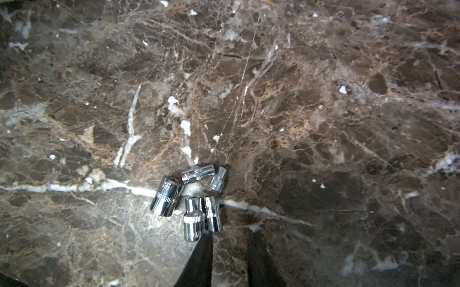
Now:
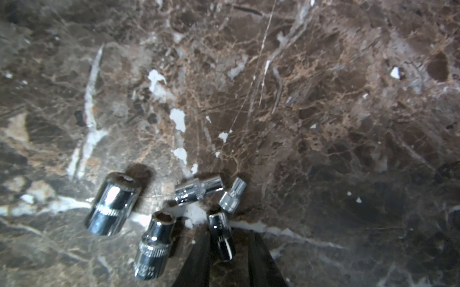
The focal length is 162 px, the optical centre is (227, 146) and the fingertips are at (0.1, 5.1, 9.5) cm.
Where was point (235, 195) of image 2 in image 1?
[220, 179]
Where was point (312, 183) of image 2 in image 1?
[283, 172]
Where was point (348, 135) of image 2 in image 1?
[310, 136]
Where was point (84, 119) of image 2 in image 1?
[127, 128]
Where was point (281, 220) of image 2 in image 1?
[260, 200]
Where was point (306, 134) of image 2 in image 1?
[276, 135]
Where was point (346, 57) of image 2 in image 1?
[303, 81]
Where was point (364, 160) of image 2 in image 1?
[323, 154]
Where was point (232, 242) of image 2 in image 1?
[222, 216]
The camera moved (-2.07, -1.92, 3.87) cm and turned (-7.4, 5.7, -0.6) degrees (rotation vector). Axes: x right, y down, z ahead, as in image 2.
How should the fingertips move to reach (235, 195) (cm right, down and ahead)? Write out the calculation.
In image 1: (220, 179)
Lens distortion: small
Without the rotation = (220, 179) rotated by (7.4, -5.7, 0.6) degrees = (204, 158)
Parallax in y = 158 - 195 = -37 px
Pixels from centre = 158 - 146 = 12 px
Depth = (focal length * move down - pixels from centre * move ahead) / parallax = (162 * (-1.92) - 12 * 3.87) / (-37) = (-311.04 - 46.44) / (-37) = -357.48 / (-37) = 9.7 cm
Right of the camera ~ 0.5 cm
Down from the camera ~ 2.7 cm
Offset = (right, down, depth) - fingertips = (0.5, 2.7, 9.7) - (0.1, 5.1, 9.5) = (0.4, -2.4, 0.2) cm
Would the fingertips close on that exact spot? no
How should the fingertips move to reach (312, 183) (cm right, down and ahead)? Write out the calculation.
In image 1: (283, 172)
Lens distortion: small
Without the rotation = (283, 172) rotated by (7.4, -5.7, 0.6) degrees = (265, 151)
Parallax in x = 265 - 312 = -47 px
Pixels from centre = 265 - 227 = 38 px
Depth = (focal length * move right - pixels from centre * move ahead) / parallax = (162 * (-2.07) - 38 * 3.87) / (-47) = (-335.34 - 147.06) / (-47) = -482.4 / (-47) = 10.3 cm
Right of the camera ~ 5.4 cm
Down from the camera ~ 2.2 cm
Offset = (right, down, depth) - fingertips = (5.4, 2.2, 10.3) - (0.1, 5.1, 9.5) = (5.3, -2.9, 0.8) cm
Would the fingertips close on that exact spot? no
